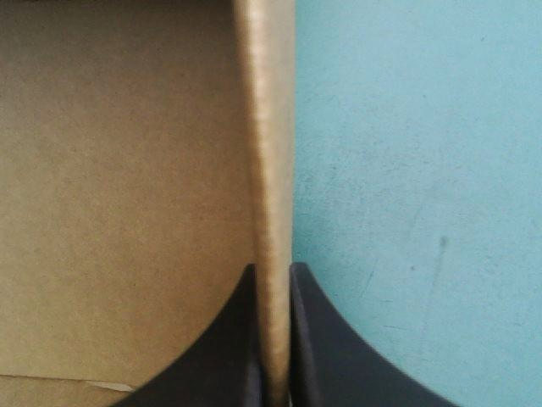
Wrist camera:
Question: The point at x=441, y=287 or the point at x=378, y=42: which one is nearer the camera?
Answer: The point at x=441, y=287 is closest.

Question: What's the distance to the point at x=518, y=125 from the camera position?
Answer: 16.1 inches from the camera.

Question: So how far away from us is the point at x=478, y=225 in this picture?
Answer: 15.3 inches.

